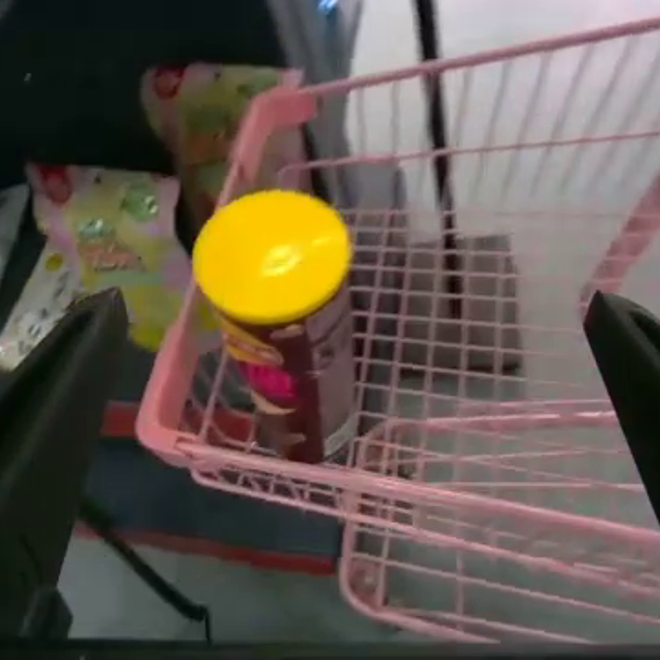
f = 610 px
- Could a parallel gripper set to 6 cm close around the yellow lid?
= no
- From where this photo was taken, how far away is the yellow lid? Measure in centimetres. Number only.
= 27.5
